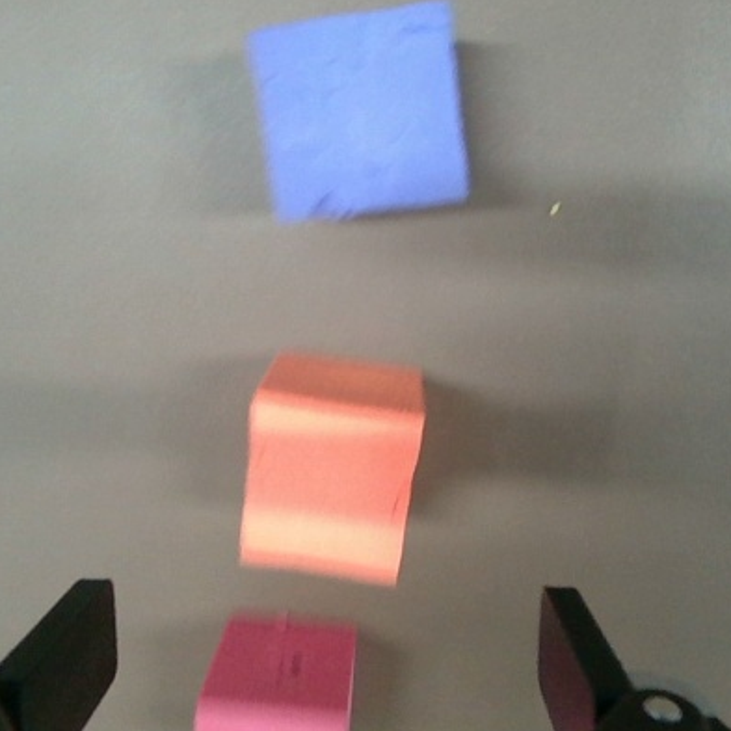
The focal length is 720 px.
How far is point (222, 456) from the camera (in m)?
0.315
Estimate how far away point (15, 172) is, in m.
0.286
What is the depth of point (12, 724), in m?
0.100
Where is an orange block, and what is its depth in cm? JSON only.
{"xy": [333, 421], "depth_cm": 25.4}
